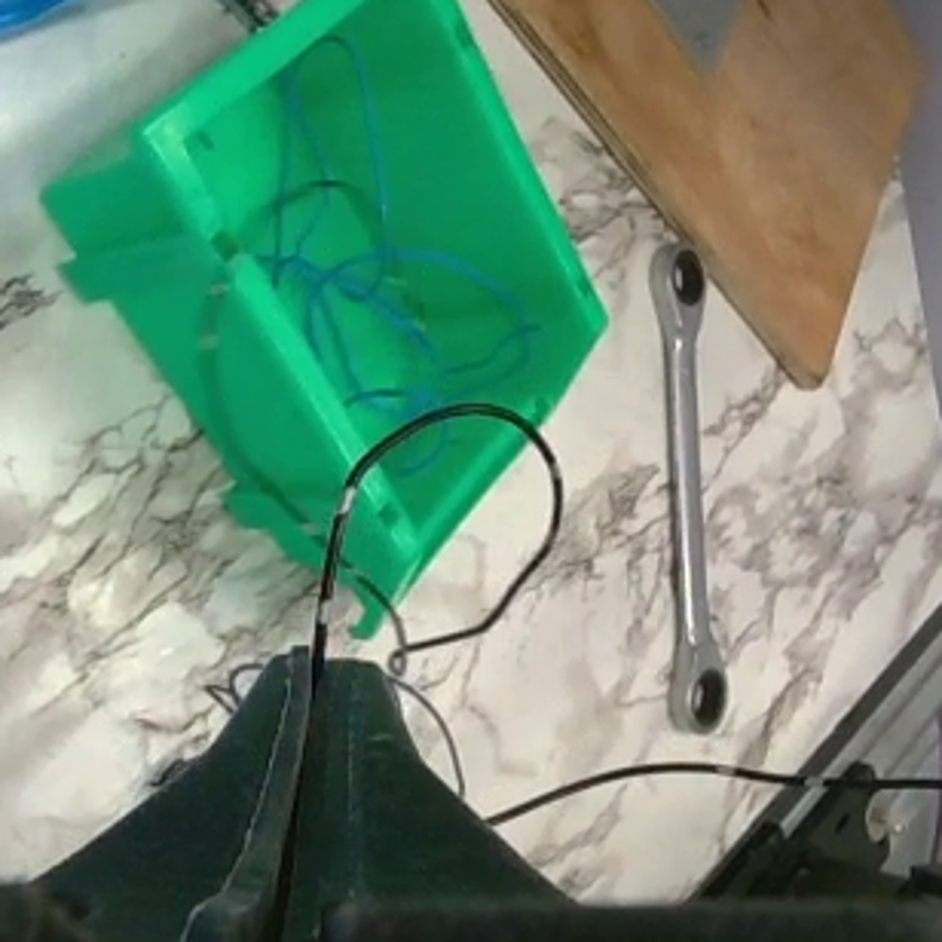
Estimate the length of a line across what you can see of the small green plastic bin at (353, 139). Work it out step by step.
True span ≈ 12.9 cm
Opposite edges: (174, 383), (519, 140)
Span in pixels = √((519 − 174)² + (383 − 140)²) = 422 px
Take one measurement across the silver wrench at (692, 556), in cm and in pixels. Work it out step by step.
True span ≈ 23.3 cm
Opposite edges: (679, 245), (700, 731)
Span in pixels = √((700 − 679)² + (731 − 245)²) = 486 px
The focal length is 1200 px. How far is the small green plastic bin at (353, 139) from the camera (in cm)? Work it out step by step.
Distance = focal length × true span ÷ span in pixels = 1200 × 12.9 ÷ 422 = 36.7 cm
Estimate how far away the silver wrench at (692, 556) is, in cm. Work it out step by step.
Distance = focal length × true span ÷ span in pixels = 1200 × 23.3 ÷ 486 = 57.5 cm
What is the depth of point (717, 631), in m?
0.600
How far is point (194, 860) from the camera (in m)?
0.083
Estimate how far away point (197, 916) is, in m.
0.069
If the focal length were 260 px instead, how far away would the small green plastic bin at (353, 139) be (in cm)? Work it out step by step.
Distance = focal length × true span ÷ span in pixels = 260 × 12.9 ÷ 422 = 7.9 cm
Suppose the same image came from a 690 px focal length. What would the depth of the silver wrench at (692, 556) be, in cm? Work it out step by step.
Distance = focal length × true span ÷ span in pixels = 690 × 23.3 ÷ 486 = 33.1 cm
